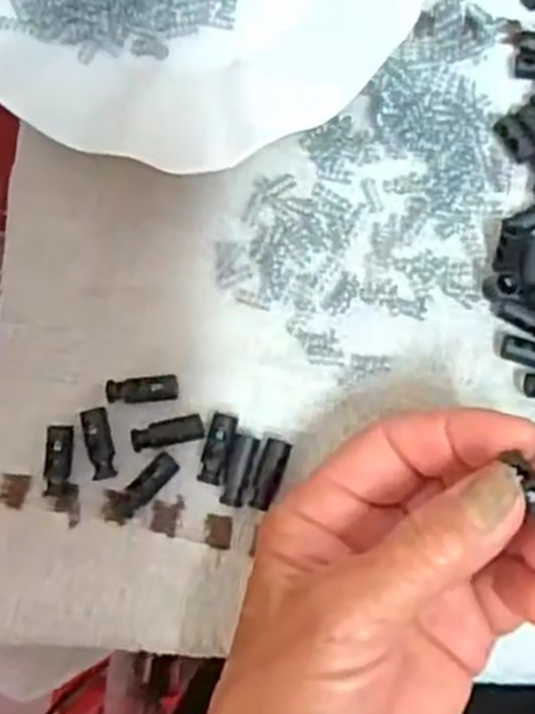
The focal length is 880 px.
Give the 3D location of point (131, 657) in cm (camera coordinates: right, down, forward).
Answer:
(-6.7, 14.8, 46.1)

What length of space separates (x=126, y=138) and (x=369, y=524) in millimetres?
156

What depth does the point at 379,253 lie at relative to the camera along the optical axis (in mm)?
320

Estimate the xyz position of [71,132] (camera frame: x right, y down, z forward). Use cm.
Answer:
(-7.0, -8.0, 31.2)

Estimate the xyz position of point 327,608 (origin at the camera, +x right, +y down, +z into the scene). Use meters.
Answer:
(0.016, 0.067, 0.243)

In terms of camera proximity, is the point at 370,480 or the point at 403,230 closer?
the point at 370,480

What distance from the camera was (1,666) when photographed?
1.084 feet

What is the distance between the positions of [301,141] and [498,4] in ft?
0.316

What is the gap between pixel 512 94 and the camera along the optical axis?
0.324m

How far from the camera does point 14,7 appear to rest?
0.322 metres

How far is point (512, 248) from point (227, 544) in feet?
0.474

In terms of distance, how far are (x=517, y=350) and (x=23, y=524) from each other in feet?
0.595

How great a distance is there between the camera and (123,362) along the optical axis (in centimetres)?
31.9

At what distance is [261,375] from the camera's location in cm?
31.6

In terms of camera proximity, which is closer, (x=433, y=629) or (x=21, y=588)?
(x=433, y=629)

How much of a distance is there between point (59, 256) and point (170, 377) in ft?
0.202

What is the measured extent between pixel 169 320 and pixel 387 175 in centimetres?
9.7

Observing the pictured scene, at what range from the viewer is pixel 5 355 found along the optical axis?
325 millimetres

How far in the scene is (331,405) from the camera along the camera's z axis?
316mm

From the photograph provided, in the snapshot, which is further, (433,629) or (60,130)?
(60,130)

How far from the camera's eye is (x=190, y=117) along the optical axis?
31.3 centimetres
